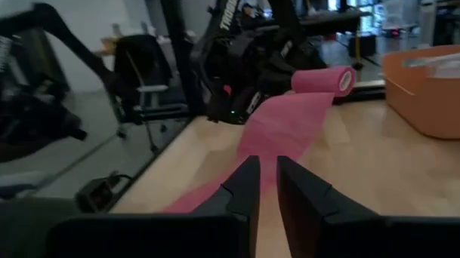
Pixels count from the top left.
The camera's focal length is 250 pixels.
Query: Check the distance from my fingertips to the small roll @ <333, 80>. Answer in centimeters. Return JSON.
Result: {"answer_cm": 26.1}
